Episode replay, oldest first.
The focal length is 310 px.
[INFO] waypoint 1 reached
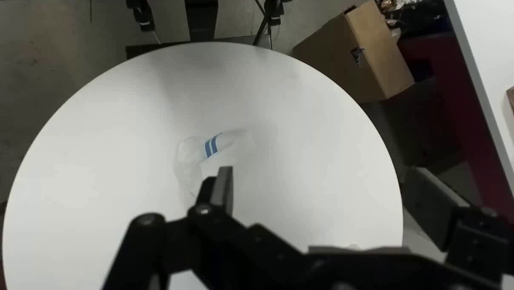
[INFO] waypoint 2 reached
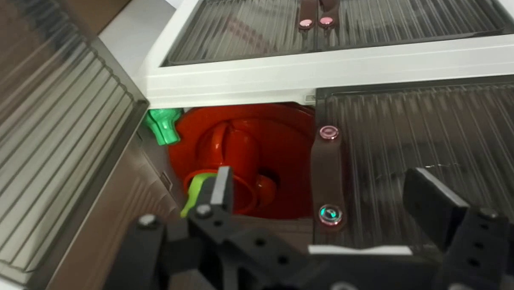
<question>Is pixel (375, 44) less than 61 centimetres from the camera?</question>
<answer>yep</answer>
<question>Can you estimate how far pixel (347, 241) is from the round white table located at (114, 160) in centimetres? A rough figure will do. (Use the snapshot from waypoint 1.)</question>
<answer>56 centimetres</answer>
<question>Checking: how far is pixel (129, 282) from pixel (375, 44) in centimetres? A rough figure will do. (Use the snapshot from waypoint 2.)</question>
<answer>34 centimetres</answer>
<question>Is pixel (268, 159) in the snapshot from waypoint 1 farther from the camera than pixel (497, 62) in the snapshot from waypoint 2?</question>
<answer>yep</answer>
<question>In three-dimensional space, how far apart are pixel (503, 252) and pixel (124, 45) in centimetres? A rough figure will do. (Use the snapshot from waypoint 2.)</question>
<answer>132 centimetres</answer>
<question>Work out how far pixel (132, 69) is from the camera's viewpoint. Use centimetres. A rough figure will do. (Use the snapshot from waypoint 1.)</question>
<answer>67 centimetres</answer>
